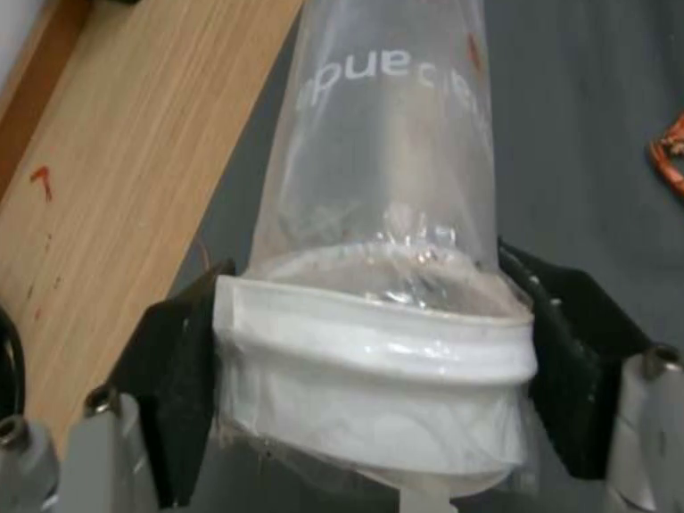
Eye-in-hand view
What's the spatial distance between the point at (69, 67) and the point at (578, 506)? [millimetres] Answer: 371 mm
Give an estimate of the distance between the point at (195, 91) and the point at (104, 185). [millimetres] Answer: 78 mm
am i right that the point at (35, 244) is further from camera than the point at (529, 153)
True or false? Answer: true
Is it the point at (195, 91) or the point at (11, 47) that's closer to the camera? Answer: the point at (195, 91)
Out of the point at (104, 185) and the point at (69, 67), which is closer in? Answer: the point at (104, 185)
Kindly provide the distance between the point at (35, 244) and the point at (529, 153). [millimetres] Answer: 307 mm
